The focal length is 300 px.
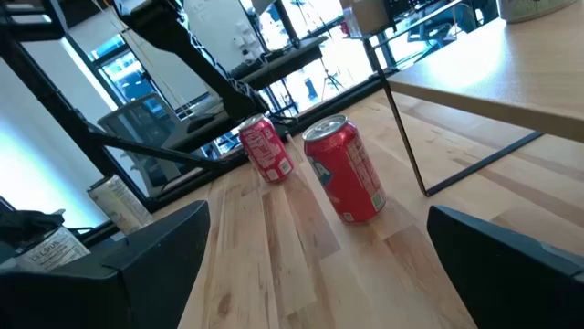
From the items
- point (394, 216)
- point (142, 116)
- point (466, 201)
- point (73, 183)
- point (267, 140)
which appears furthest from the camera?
point (73, 183)

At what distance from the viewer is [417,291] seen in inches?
10.06

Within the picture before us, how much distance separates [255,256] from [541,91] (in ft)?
1.157

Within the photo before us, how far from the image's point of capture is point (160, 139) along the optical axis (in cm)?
238.2

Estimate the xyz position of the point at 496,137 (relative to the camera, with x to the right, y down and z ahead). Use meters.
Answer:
(0.255, -0.036, 0.380)

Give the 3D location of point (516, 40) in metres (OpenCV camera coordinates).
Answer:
(0.166, -0.095, 0.224)

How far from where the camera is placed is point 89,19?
10.111 feet

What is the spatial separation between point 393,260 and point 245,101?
486 mm

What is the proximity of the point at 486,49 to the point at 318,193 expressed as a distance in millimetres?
297

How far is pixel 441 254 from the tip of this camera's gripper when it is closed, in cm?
4.1

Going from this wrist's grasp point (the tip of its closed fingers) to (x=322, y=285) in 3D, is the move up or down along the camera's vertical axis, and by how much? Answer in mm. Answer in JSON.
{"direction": "down", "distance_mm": 106}

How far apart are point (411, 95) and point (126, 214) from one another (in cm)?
54.1

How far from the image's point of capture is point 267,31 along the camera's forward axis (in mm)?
3053

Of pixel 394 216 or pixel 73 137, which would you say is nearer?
pixel 394 216

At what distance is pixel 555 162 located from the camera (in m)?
0.304

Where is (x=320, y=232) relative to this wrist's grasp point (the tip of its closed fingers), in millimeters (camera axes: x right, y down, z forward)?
(18, 68, 276)

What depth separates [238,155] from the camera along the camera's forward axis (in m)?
0.771

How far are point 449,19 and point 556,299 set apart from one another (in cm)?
368.5

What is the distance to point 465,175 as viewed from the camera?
1.145ft

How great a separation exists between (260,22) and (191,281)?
3297 mm

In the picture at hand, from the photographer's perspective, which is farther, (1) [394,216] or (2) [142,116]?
(2) [142,116]

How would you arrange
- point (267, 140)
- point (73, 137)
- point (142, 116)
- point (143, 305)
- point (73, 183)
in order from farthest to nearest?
point (73, 183), point (142, 116), point (73, 137), point (267, 140), point (143, 305)

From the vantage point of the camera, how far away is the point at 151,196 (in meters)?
0.862

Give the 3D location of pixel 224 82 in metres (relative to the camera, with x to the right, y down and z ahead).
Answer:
(-0.152, -0.171, 0.616)

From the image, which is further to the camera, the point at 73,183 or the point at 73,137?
the point at 73,183

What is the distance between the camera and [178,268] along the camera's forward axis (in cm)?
8.3

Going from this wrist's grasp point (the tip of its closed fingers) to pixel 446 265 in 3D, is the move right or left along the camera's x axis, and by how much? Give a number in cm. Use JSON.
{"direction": "right", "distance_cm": 3.9}
